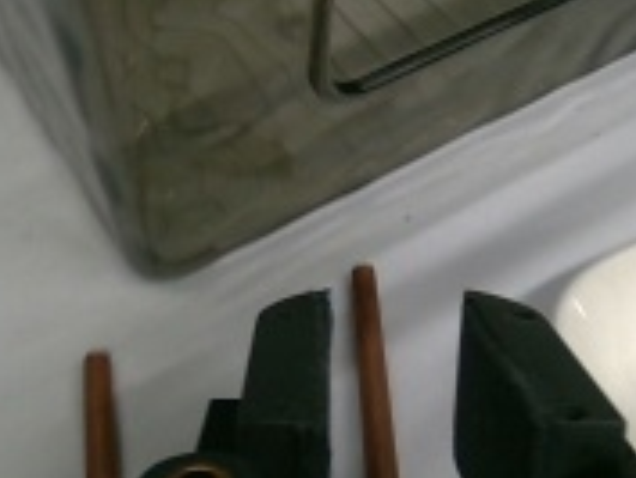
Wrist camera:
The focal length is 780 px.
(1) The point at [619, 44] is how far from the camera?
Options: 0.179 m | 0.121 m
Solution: 0.179 m
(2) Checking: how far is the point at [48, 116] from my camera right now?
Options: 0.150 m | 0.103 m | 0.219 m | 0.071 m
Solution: 0.150 m
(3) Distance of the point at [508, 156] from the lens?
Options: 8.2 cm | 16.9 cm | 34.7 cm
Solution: 16.9 cm
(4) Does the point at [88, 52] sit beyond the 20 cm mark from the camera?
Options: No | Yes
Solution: No
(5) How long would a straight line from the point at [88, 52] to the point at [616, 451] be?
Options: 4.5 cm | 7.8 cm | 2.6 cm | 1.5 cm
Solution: 7.8 cm
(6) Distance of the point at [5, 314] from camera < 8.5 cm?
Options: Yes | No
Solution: No
